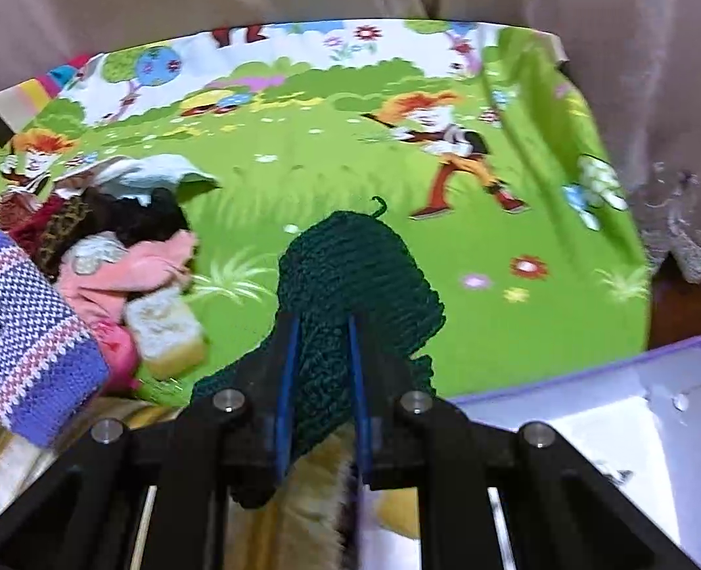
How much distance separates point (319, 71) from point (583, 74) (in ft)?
1.497

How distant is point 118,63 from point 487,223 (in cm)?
72.3

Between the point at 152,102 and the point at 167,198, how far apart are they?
37.0cm

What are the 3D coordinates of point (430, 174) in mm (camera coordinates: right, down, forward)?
(84, -112, 402)

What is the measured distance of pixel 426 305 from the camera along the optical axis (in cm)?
14.7

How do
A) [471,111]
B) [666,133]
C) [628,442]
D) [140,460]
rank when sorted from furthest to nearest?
1. [666,133]
2. [471,111]
3. [628,442]
4. [140,460]

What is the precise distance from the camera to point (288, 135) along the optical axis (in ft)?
1.532

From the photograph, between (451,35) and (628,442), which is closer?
(628,442)

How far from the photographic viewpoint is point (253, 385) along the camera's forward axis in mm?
85

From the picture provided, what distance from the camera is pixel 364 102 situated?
0.510 metres

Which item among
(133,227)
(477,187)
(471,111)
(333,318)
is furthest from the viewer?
(471,111)

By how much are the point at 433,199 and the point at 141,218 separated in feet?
0.903

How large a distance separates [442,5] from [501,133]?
0.313 metres

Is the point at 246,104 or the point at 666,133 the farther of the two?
the point at 666,133

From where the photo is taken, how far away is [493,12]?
0.542 m

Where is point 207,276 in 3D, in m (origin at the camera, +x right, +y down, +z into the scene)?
(-0.122, -0.005, 0.335)

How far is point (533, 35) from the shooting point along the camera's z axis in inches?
15.54

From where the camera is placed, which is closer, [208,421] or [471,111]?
[208,421]

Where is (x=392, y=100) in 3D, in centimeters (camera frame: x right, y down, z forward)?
(6.0, -25.0, 51.1)

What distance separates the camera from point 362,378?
3.61 inches

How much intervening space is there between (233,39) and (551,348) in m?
0.677

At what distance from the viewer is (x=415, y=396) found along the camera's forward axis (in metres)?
0.083

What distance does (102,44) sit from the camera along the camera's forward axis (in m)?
0.574
